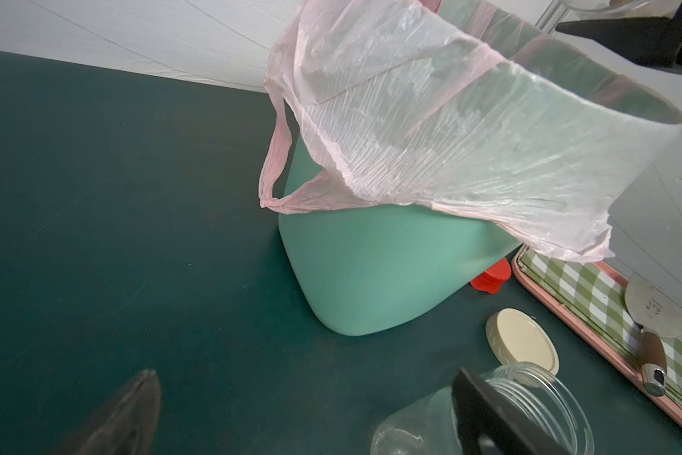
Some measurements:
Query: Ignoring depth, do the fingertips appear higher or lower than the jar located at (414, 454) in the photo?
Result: The fingertips are higher in the photo.
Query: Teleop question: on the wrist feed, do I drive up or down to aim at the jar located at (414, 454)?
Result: Shift down.
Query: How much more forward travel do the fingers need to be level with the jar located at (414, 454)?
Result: About 84 mm, forward only.
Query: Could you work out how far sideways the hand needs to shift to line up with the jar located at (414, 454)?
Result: Looks like 96 mm to the right.
